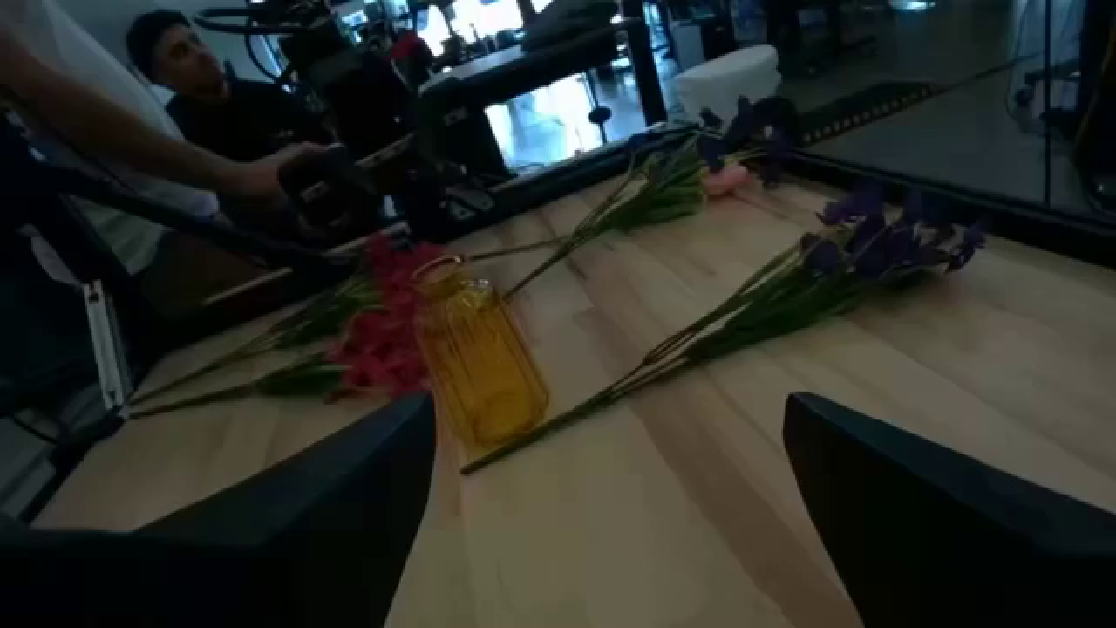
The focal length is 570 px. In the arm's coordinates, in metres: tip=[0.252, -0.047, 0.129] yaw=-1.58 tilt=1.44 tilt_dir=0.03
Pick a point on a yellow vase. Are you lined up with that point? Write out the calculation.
Yellow vase: at (480, 356)
Where the gripper would land if lowered straight down: below the image
Gap right in the image ≈ -0.088 m
Gap up in the image ≈ 0.188 m
Image right, in the arm's axes = (cos(yaw), sin(yaw)) = (cos(-1.58), sin(-1.58)) = (-0.009, -1.000)
Image up, in the arm's axes = (-sin(yaw), cos(yaw)) = (1.000, -0.009)
Move = gap right × image right + gap up × image up = -0.088 × (-0.009, -1.000) + 0.188 × (1.000, -0.009) = (0.189, 0.086) m
Goal = tip + move = (0.252, -0.047) + (0.189, 0.086) = (0.441, 0.039) m
Length of the move = √(0.189² + 0.086²) = 0.208 m
Lined up (within 0.02 m)? 0.208 ≥ 0.02, so no
